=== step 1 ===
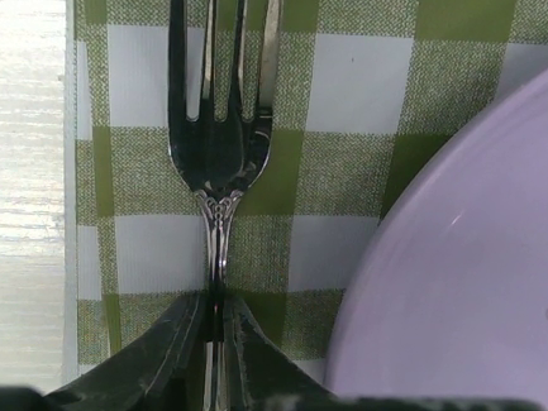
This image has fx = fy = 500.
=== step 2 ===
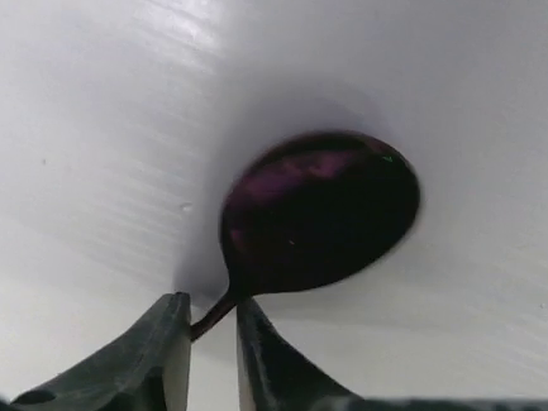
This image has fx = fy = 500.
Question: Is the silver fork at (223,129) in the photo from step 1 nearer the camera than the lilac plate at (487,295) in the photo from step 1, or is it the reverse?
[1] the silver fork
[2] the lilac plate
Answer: [1]

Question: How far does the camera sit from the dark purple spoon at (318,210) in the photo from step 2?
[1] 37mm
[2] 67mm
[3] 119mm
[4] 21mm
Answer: [3]

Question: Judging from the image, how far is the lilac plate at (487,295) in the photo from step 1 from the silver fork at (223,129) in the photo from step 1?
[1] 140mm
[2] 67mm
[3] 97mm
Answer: [3]

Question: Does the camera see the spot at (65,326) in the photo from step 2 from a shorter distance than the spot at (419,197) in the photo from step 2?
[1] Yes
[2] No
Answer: [2]

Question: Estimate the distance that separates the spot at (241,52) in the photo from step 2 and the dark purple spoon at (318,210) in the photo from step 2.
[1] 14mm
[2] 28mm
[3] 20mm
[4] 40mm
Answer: [4]

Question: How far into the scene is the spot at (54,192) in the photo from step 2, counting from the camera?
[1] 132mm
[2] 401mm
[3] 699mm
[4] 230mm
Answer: [1]

